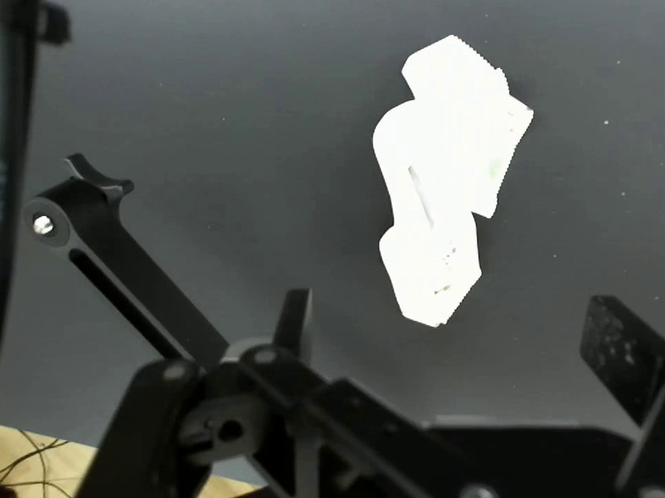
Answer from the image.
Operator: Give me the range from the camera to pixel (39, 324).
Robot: Approximately 59.6 cm.
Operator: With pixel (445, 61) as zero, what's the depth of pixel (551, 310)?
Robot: Pixel (551, 310) sits 7.2 cm further back.
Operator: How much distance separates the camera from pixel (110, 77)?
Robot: It's about 45.0 cm away.
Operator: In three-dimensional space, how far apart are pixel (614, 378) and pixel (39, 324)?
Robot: Somewhere around 61.8 cm.
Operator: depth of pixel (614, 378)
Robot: Approximately 13.9 cm.
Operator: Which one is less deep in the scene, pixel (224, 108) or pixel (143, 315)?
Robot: That's pixel (143, 315).
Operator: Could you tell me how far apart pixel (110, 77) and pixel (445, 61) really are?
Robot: approx 28.6 cm
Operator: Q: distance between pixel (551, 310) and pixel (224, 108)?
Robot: I get 34.0 cm.
